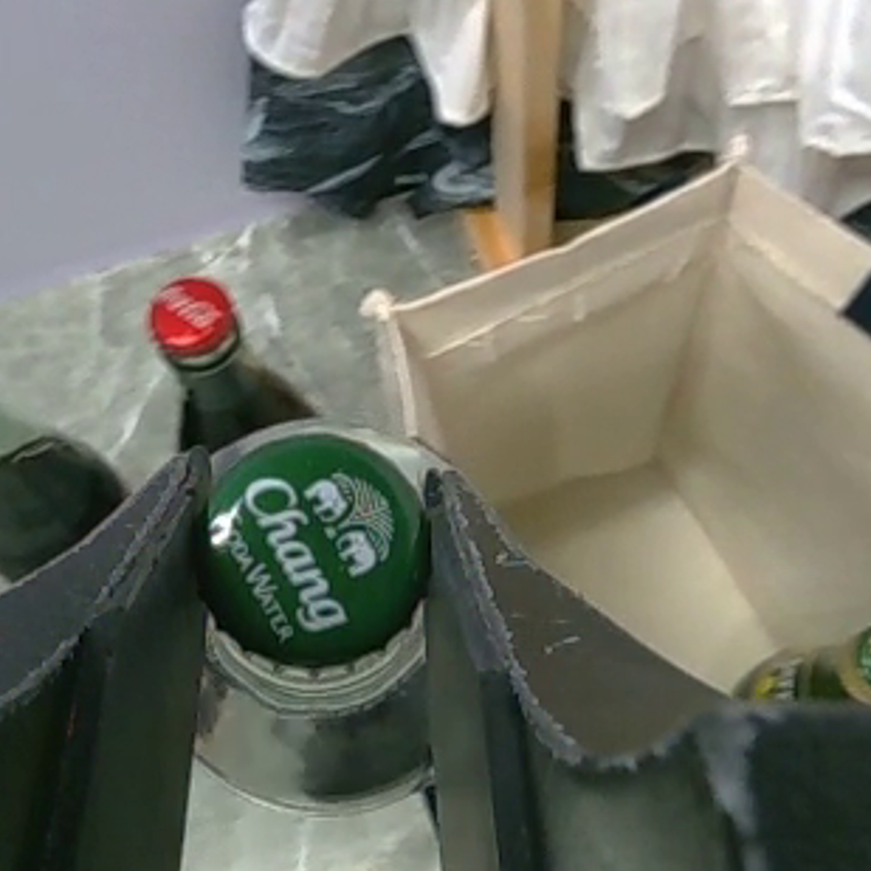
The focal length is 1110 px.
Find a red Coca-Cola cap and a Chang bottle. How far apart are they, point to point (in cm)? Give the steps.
Red Coca-Cola cap: at (193, 319), depth ≈ 34.5 cm
Chang bottle: at (38, 489), depth ≈ 39.3 cm
Difference in the image plane ≈ 8.6 cm
Depth difference = 39.3 - 34.5 = 4.8 cm
Distance = sqrt(difference in the image plane^2 + depth difference^2) = sqrt(8.6^2 + 4.8^2) = 9.8 cm
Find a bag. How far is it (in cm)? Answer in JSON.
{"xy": [720, 412], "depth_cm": 50.0}
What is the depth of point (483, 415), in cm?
46.0
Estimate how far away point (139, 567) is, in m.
0.102
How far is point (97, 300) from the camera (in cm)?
70.0
